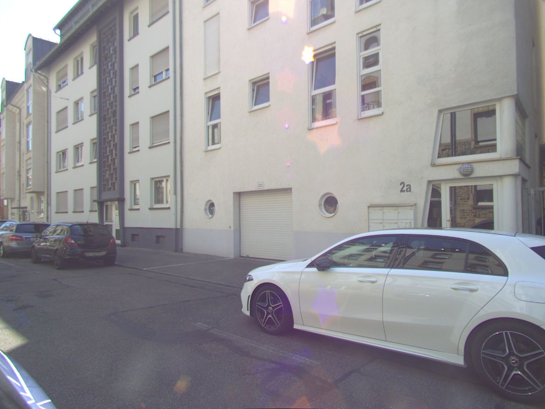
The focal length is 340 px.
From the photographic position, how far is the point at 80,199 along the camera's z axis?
22.0m

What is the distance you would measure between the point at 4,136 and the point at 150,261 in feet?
110

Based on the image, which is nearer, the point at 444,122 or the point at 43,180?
the point at 444,122

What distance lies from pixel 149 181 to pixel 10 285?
8497 mm

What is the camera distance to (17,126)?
34973 millimetres

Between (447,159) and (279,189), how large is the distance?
522 centimetres

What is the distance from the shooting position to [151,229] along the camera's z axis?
1587 cm

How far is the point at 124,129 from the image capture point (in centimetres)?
1784

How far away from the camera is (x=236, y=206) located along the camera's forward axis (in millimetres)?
12188

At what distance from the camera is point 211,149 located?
13.1 metres

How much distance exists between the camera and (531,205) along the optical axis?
6512mm

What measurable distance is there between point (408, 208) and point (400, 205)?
231mm

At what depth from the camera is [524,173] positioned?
658 cm

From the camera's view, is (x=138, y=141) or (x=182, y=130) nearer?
(x=182, y=130)

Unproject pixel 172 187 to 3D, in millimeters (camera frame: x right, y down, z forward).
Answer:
(-4273, -720, 14784)

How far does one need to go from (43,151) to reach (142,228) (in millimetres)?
16096

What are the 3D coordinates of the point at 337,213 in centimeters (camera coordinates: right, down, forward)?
(178, 24, 918)

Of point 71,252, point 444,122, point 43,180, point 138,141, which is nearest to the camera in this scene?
point 444,122

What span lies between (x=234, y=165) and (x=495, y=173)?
799cm

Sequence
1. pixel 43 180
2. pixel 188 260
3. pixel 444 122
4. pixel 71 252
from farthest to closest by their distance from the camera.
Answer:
1. pixel 43 180
2. pixel 188 260
3. pixel 71 252
4. pixel 444 122

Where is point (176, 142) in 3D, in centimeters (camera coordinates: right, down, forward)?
(-402, -255, 1451)

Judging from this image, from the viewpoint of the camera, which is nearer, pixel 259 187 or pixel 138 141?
pixel 259 187

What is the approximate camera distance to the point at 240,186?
38.9 ft
